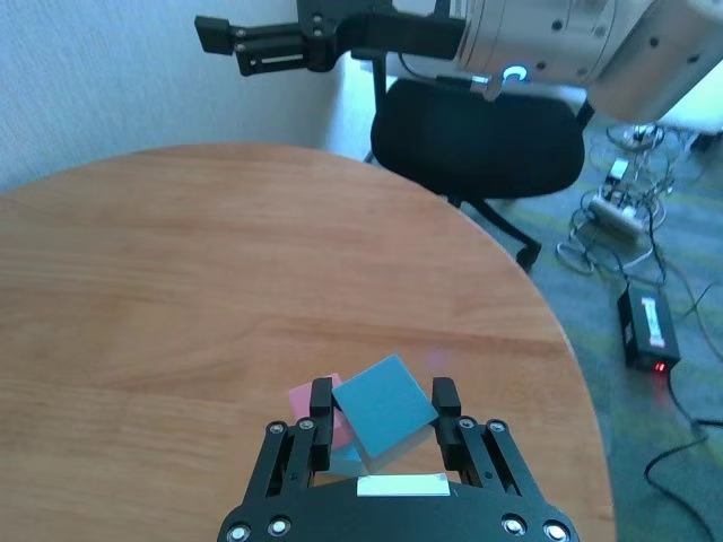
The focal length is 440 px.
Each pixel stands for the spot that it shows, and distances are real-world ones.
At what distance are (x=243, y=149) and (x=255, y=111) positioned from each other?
0.451 meters

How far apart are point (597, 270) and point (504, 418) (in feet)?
4.204

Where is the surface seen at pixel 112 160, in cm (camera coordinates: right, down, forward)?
(-26.6, -12.5, 48.0)

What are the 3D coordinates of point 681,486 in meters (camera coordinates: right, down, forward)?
(0.718, 0.464, 0.969)

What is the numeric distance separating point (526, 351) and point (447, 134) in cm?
87.5

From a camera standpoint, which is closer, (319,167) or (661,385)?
(319,167)

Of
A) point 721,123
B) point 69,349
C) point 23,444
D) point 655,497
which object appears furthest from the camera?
point 721,123

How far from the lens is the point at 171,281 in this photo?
0.370 metres

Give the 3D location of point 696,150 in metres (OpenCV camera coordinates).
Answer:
(1.435, -0.527, 1.852)

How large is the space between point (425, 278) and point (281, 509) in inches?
11.45

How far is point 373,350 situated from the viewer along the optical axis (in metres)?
0.329

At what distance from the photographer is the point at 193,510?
257 mm

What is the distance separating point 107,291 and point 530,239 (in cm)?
125.7

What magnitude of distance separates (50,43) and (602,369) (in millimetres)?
1295

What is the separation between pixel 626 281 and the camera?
136.3 cm

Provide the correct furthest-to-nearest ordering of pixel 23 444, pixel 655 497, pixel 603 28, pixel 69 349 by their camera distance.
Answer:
pixel 655 497 → pixel 69 349 → pixel 23 444 → pixel 603 28

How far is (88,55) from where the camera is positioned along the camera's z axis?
0.514m

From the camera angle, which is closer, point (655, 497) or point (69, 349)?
point (69, 349)

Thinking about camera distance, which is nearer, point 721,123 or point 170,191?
point 170,191

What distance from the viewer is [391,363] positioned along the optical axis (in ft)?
0.579

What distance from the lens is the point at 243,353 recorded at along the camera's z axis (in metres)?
0.326

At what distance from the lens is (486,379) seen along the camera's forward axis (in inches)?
12.38

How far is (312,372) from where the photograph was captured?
0.317 metres
